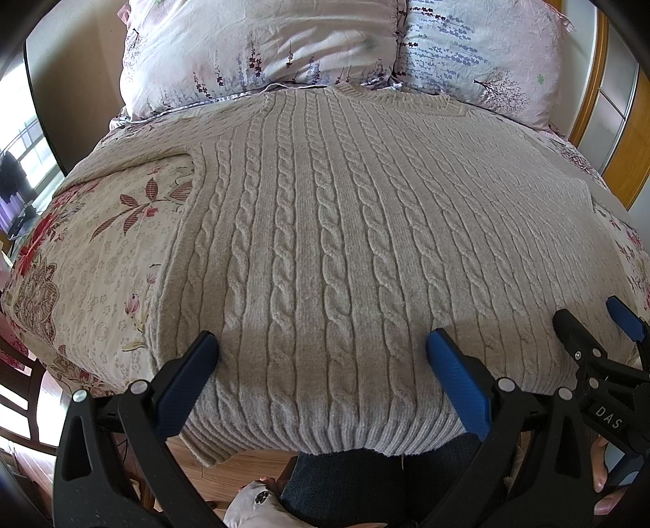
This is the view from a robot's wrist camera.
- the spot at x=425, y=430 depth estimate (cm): 8.6
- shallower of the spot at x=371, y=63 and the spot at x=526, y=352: spot at x=526, y=352
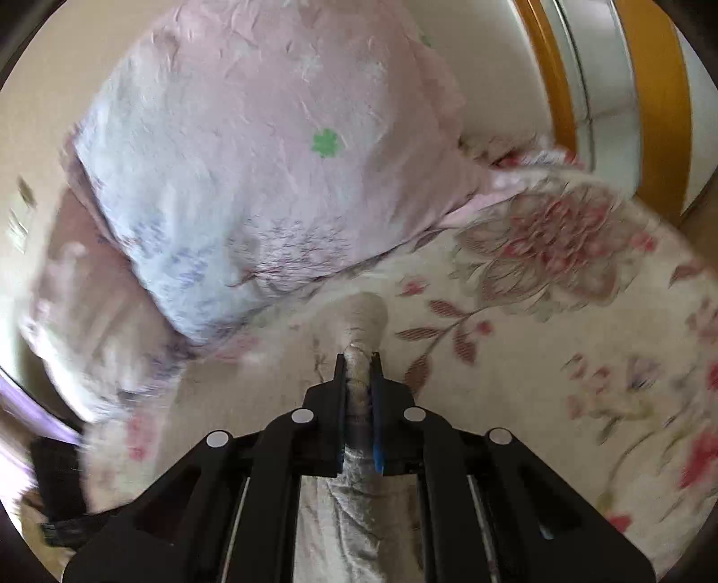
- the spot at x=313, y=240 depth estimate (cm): 25.2
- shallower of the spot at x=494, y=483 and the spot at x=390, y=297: spot at x=494, y=483
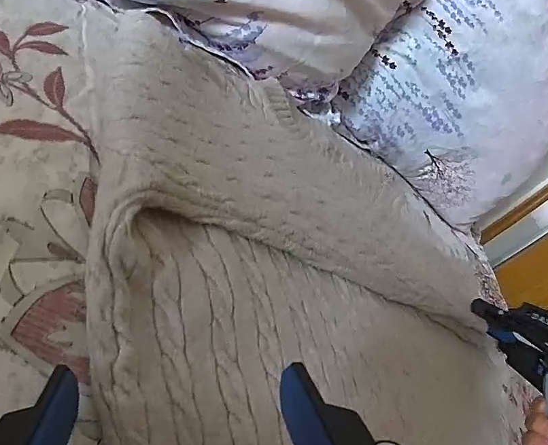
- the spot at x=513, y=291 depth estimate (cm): 164.5
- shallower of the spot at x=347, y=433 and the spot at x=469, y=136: spot at x=347, y=433
